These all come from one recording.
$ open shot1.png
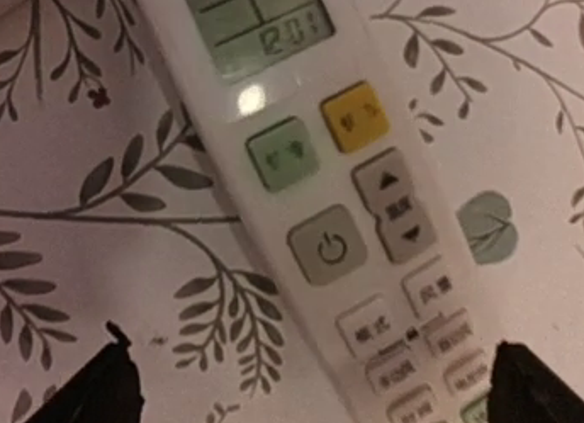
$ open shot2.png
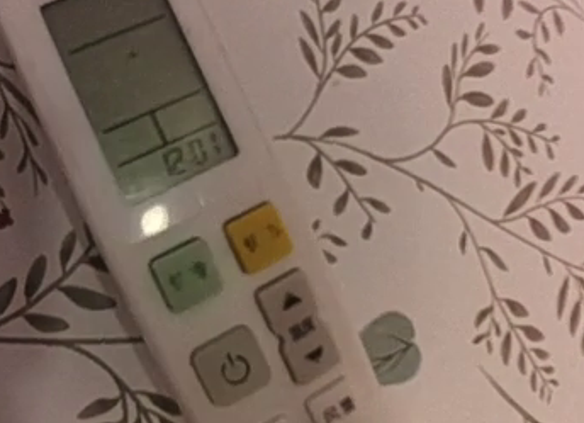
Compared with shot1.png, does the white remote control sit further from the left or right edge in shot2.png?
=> right
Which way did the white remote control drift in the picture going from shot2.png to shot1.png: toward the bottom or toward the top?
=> toward the top
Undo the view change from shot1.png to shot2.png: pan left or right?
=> left
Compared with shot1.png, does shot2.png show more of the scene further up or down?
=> up
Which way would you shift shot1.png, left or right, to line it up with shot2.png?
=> left
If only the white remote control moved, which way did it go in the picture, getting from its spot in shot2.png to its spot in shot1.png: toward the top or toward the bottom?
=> toward the top
